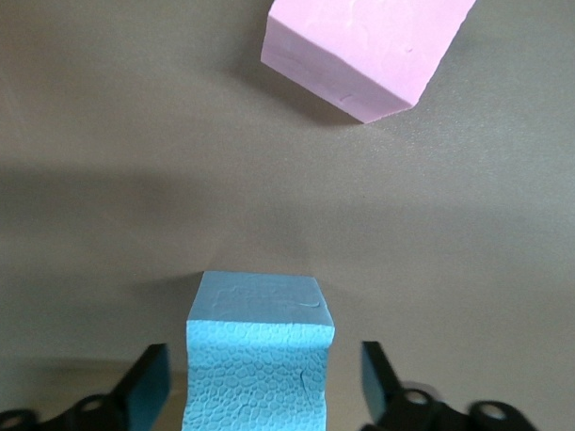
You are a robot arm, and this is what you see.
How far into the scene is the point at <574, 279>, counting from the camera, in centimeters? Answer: 21.7 centimeters.
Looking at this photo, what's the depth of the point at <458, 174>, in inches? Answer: 7.9 inches.
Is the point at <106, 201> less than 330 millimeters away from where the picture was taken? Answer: Yes.
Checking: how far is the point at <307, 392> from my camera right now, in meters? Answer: 0.140 meters.
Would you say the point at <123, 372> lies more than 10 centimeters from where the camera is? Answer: Yes.
